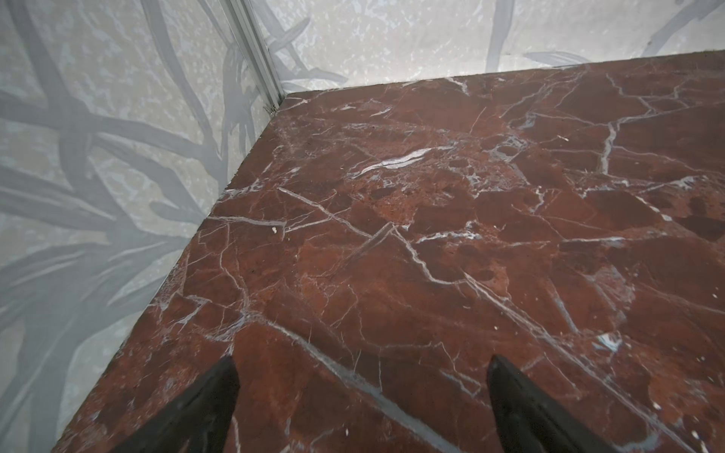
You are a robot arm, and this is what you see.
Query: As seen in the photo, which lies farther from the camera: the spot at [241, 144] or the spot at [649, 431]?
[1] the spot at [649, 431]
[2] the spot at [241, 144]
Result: [2]
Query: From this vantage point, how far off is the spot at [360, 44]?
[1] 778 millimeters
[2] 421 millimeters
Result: [2]
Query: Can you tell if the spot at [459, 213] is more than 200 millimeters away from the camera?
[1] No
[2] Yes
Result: [2]
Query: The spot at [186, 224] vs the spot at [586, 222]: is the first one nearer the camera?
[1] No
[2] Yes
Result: [1]
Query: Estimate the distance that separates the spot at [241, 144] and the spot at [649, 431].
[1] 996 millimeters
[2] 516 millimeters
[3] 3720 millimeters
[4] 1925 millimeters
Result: [2]
